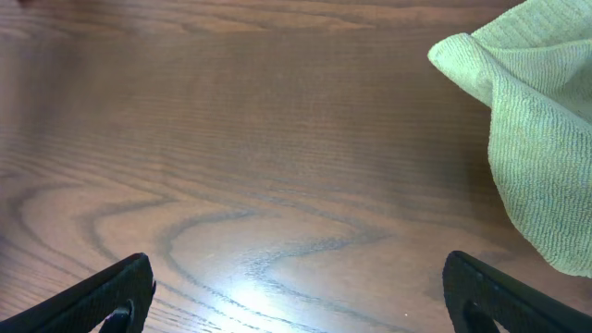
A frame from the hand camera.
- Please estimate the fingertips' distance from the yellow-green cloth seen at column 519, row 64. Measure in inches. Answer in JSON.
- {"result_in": 9.3}
